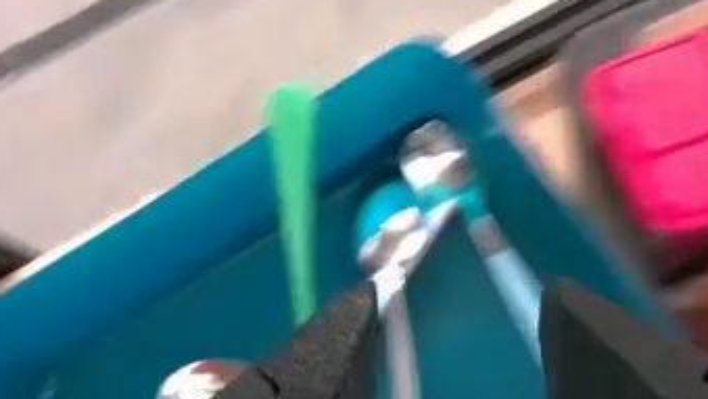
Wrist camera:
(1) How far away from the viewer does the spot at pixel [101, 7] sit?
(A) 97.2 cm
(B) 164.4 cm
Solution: B
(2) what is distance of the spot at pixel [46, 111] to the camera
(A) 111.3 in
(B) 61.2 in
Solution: B
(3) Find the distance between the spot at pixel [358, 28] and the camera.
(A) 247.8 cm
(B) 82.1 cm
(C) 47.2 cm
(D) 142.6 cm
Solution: D
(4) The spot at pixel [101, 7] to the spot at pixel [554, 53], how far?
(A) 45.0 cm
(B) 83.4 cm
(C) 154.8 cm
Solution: C
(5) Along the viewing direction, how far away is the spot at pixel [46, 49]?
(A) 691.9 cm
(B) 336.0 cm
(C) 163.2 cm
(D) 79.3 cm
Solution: C
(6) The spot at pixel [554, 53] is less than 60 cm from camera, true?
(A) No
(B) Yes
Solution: B
